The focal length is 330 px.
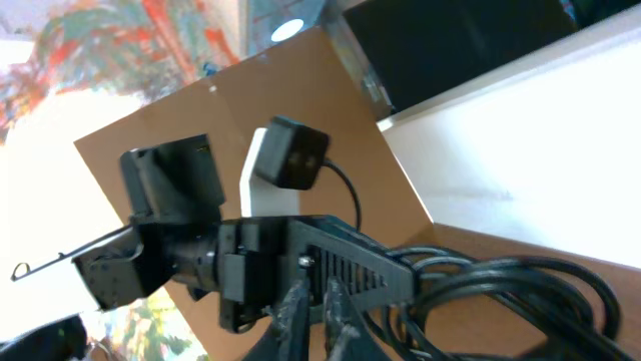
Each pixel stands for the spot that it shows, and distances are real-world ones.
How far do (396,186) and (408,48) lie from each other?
1.452 feet

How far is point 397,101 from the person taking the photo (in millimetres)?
1063

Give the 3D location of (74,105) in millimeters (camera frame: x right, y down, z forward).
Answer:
(-1746, -524, 2312)

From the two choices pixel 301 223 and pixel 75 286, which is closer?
pixel 301 223

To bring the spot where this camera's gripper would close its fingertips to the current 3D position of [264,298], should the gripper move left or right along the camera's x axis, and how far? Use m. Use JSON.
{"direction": "left", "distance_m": 0.031}

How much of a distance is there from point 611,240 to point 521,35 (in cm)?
56.7

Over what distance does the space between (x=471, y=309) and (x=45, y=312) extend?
2.213 feet

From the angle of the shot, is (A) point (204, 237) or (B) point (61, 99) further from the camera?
(B) point (61, 99)

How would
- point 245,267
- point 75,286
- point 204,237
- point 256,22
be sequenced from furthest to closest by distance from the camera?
point 256,22
point 75,286
point 204,237
point 245,267

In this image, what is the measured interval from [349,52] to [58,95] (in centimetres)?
227.1

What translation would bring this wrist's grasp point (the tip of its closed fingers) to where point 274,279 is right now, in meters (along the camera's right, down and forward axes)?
(-0.026, 0.026, 0.103)

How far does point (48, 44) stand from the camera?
227.5 cm

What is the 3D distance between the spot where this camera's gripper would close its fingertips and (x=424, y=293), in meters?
0.10

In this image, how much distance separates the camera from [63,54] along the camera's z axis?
7.543ft

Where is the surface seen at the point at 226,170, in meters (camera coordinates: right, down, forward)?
(-0.274, -0.024, 0.978)

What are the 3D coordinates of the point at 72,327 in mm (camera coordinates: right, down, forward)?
(-313, 189, 411)

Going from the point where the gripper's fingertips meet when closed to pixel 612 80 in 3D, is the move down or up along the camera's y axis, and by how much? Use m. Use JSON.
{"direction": "up", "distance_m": 0.164}

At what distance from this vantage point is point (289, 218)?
0.659 feet

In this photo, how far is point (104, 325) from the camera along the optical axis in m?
2.38

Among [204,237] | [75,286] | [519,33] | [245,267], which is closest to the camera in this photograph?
[245,267]

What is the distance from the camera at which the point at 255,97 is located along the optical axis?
100.6 centimetres

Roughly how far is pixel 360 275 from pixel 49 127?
2868mm

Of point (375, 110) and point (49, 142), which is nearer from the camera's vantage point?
point (375, 110)

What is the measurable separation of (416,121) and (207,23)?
2.26m

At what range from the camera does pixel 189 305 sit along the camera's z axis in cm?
95.6

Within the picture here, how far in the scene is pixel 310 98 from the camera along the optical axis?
104.7 cm

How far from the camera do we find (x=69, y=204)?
2.24 metres
